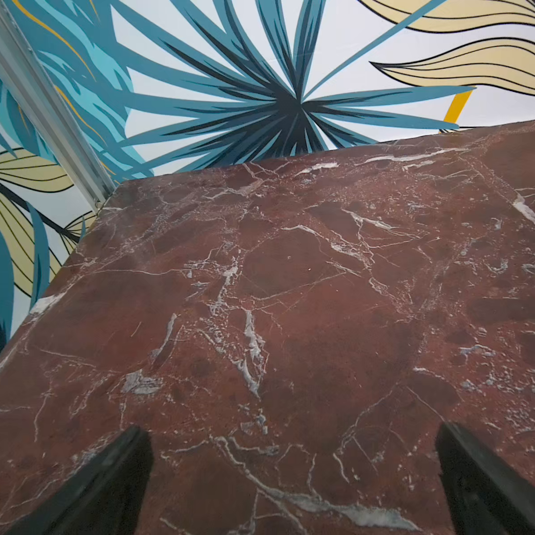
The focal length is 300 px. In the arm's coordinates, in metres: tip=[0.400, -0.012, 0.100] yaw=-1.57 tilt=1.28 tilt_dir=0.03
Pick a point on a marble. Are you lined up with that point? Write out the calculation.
Marble: pixel (280, 310)
Going straight down, the gripper lands at: (313, 501)
Error right in the picture ≈ -0.019 m
Error up in the picture ≈ 0.117 m
Picture right, in the arm's axes = (cos(yaw), sin(yaw)) = (cos(-1.57), sin(-1.57)) = (0.001, -1.000)
Picture up, in the arm's axes = (-sin(yaw), cos(yaw)) = (1.000, 0.001)
Move = error right * picture right + error up * picture up = -0.019 * (0.001, -1.000) + 0.117 * (1.000, 0.001) = (0.117, 0.019) m
Goal = tip + move = (0.400, -0.012) + (0.117, 0.019) = (0.517, 0.007) m
Distance to move = sqrt(0.117^2 + 0.019^2) = 0.119 m
Lined up (within 0.02 m)? 0.119 >= 0.02, so no
